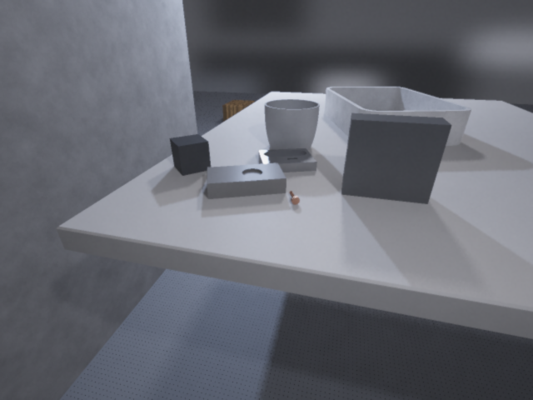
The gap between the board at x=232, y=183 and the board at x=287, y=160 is 0.01 metres.
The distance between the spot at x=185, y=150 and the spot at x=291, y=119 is 0.17 metres.
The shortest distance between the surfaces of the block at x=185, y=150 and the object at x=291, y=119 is 0.11 metres.
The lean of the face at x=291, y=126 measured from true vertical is 4°.
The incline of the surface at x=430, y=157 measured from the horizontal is 90°.
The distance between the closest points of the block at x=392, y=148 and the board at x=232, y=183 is 0.07 metres.
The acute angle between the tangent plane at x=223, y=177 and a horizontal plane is 0°.
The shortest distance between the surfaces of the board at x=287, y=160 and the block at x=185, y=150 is 0.07 metres.
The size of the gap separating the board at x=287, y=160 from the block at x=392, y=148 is 0.05 metres.
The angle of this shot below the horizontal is 29°.
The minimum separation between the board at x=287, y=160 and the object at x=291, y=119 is 0.01 metres.
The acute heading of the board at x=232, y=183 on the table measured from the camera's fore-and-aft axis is 80°.
